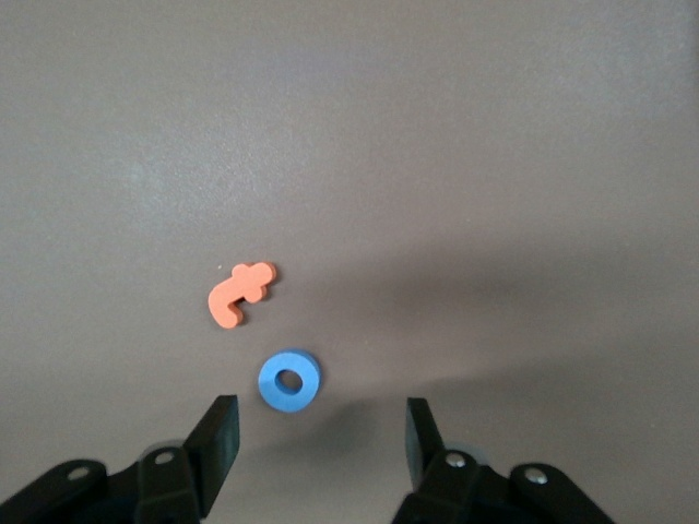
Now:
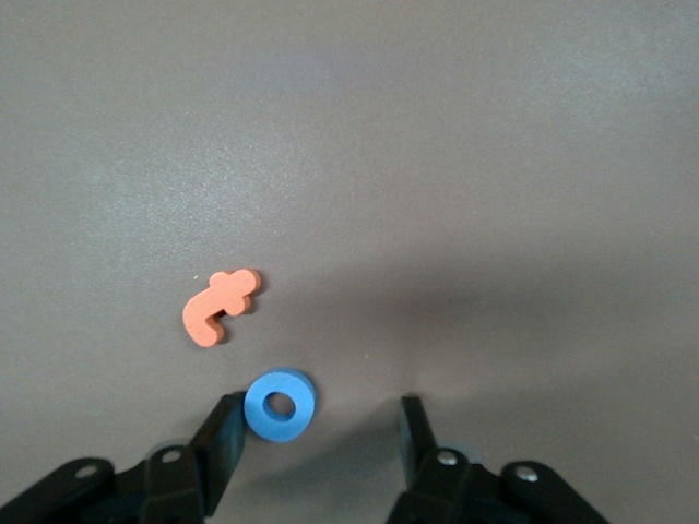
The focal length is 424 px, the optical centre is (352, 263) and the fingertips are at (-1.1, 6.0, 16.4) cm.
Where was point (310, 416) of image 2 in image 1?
[316, 391]
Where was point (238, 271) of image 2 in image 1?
[257, 264]
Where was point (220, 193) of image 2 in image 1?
[242, 194]
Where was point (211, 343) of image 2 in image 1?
[232, 325]
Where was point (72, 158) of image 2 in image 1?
[115, 158]
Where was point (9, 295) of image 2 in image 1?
[59, 276]
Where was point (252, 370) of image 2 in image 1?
[266, 349]
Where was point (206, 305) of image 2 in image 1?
[229, 292]
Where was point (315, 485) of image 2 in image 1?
[318, 448]
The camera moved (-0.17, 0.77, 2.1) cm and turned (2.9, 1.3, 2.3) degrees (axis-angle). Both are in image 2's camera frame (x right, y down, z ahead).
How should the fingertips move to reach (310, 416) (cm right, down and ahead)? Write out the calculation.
Same point in image 1: (316, 391)
Lens distortion: small
Corrected for the turn = (316, 391) rotated by (-2.9, -1.3, -2.3) degrees = (311, 417)
Parallax in x = 311 - 310 = 1 px, too small to triangulate
Depth by eye ≈ 15.0 cm
Right of the camera = (x - centre x) · depth / focal length = (310 - 352) · 15.0 / 424 = -1.5 cm
Down from the camera = (y - centre y) · depth / focal length = (416 - 263) · 15.0 / 424 = 5.4 cm
Offset = (right, down, depth) - fingertips = (-1.5, 5.4, 15.0) - (-1.1, 6.0, 16.4) = (-0.4, -0.6, -1.4) cm
Is that point where the fingertips would close? yes
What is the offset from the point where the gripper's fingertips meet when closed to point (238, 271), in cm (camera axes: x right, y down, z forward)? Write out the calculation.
Same point in image 1: (257, 264)
Lens distortion: small
Corrected for the turn = (257, 264) rotated by (-2.9, -1.3, -2.3) degrees = (247, 290)
Parallax in y = 290 - 271 = 19 px
Pixels from centre = 290 - 263 = 27 px
Depth = (focal length · move down - pixels from centre · move ahead) / parallax = (424 · 0.77 - 27 · 2.1) / 19 = (326.48 - 56.7) / 19 = 269.78 / 19 = 14.2 cm
Right of the camera = (x - centre x) · depth / focal length = (238 - 352) · 14.2 / 424 = -3.8 cm
Down from the camera = (y - centre y) · depth / focal length = (271 - 263) · 14.2 / 424 = 0.3 cm
Offset = (right, down, depth) - fingertips = (-3.8, 0.3, 14.2) - (-1.1, 6.0, 16.4) = (-2.7, -5.7, -2.2) cm
Is that point where the fingertips would close? no
